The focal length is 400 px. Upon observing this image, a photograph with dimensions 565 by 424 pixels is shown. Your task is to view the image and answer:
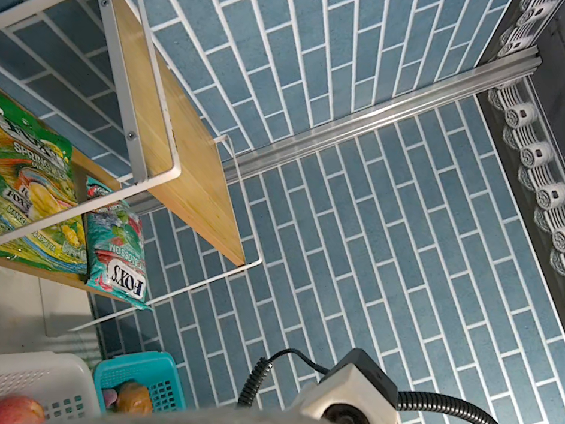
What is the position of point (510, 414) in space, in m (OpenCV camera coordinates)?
(0.418, 0.345, 0.668)

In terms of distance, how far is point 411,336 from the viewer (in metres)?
0.73

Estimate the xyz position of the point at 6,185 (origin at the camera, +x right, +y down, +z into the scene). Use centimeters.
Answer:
(-25.1, -1.9, 39.3)

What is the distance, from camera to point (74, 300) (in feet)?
2.43

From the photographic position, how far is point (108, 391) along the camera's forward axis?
0.69 metres

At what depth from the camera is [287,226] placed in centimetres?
82.6

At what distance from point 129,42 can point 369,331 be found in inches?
22.98

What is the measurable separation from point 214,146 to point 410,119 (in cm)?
42.4

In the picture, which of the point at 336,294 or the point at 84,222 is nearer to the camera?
the point at 84,222

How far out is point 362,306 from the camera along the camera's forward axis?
762 millimetres

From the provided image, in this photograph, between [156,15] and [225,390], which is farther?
[225,390]

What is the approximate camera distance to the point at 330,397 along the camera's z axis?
14.4 centimetres

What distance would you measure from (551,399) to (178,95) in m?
0.77

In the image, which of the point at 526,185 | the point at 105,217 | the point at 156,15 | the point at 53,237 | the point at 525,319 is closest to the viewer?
the point at 53,237

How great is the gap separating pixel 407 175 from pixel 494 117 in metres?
0.21

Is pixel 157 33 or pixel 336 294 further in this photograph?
pixel 336 294

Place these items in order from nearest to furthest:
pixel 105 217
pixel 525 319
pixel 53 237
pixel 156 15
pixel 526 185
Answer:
pixel 53 237 < pixel 156 15 < pixel 105 217 < pixel 525 319 < pixel 526 185

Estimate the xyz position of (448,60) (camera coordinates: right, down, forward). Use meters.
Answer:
(0.306, -0.250, 0.774)

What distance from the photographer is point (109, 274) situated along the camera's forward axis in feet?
1.66

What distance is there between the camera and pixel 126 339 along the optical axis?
0.81 m

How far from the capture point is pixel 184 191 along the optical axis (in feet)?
1.36

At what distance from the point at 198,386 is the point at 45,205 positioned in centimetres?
47.8

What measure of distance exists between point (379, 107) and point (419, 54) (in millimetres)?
133
